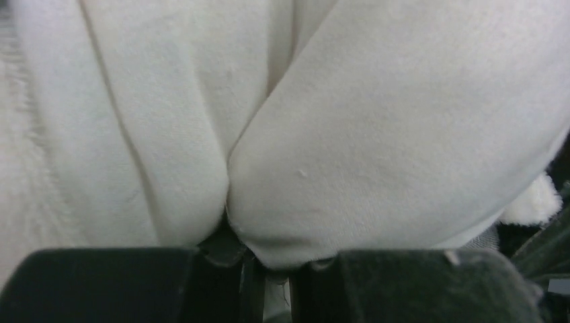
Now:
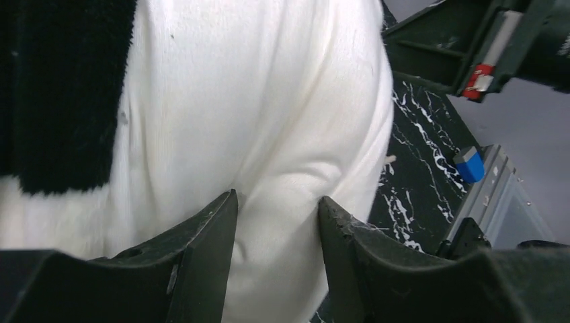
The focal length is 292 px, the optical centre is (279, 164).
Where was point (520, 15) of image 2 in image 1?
out of view
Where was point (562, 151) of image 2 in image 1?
out of view
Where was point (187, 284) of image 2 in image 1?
on the gripper
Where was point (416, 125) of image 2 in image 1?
hidden
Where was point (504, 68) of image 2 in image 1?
out of view
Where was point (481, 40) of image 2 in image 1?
out of view
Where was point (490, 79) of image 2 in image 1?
out of view
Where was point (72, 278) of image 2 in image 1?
on the gripper
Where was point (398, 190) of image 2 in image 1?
hidden
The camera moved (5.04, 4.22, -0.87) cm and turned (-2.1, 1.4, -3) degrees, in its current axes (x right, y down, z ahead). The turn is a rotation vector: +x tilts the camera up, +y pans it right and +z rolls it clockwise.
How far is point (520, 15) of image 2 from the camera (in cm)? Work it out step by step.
Same point in image 1: out of view, so can't triangulate
Estimated depth ≈ 16.1 cm
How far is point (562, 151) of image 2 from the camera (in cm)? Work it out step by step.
Same point in image 1: out of view, so can't triangulate
Estimated depth ≈ 48.7 cm
